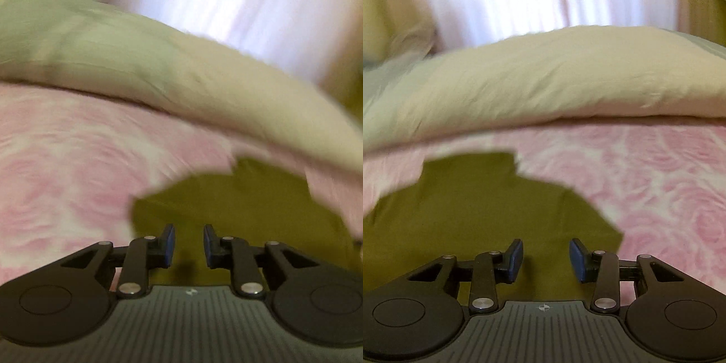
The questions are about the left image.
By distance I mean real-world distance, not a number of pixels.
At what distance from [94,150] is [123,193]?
0.08 metres

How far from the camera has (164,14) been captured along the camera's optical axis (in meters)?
1.11

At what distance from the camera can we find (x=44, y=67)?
285 mm

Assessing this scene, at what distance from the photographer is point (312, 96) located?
0.58m

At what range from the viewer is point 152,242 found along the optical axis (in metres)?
0.11

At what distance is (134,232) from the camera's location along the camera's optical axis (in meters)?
0.20

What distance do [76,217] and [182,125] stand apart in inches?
9.33

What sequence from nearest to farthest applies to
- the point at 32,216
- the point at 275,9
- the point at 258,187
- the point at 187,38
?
the point at 32,216, the point at 258,187, the point at 187,38, the point at 275,9

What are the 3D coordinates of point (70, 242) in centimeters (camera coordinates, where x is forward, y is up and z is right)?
(16.6, -5.5, -10.2)

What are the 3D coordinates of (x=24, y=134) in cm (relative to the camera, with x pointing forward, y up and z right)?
(22.2, 6.3, -21.8)

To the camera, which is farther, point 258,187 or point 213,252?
point 258,187

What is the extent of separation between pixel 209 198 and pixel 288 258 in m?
0.17

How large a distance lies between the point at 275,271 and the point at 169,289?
4.6 cm

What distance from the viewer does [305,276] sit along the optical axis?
0.06 m

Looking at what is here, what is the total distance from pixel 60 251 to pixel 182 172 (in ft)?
0.59

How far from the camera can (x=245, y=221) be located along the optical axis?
24.1 cm

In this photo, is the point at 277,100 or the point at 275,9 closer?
the point at 277,100

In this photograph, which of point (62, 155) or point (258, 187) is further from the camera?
point (258, 187)

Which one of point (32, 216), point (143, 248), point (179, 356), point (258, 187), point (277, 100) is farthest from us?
point (277, 100)

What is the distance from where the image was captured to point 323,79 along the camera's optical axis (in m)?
1.37

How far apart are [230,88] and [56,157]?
1.055 feet

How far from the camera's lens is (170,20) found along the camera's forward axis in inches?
45.27

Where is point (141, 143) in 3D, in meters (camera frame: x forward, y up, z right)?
(0.287, 0.053, -0.057)
